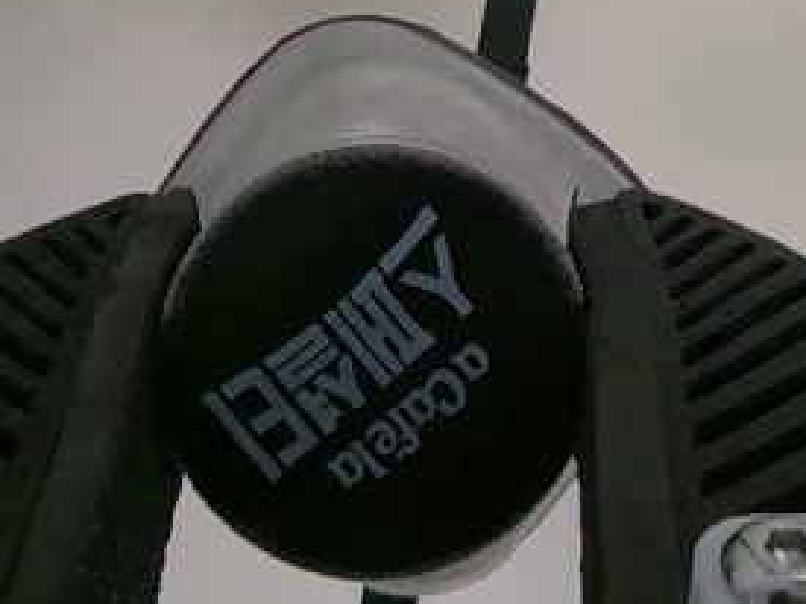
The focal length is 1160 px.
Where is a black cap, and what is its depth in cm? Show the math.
Pixel: (367, 376)
Endpoints: (370, 145), (370, 579)
Size in the image = 579 - 145 = 434 px
Actual size: about 3.8 cm
Depth = focal length * actual size / size in the image = 1160 * 3.8 / 434 = 10.2 cm
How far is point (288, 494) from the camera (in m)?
0.10
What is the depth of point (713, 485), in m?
0.08
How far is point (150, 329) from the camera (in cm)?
9.8
